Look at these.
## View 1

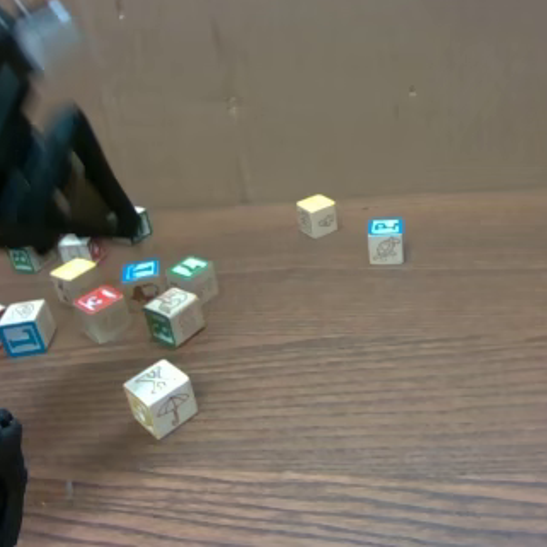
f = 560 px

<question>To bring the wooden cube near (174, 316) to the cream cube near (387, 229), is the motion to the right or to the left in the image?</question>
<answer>right</answer>
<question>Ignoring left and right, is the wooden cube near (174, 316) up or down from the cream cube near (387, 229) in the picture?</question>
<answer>down</answer>
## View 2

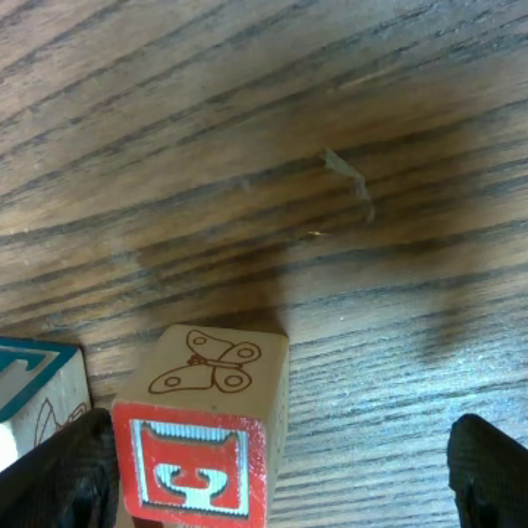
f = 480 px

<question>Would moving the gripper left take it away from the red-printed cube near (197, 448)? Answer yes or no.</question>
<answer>no</answer>
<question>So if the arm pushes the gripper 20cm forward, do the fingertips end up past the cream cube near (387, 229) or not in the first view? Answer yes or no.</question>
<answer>no</answer>
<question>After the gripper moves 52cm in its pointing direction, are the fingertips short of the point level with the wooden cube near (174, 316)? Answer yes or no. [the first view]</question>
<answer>no</answer>
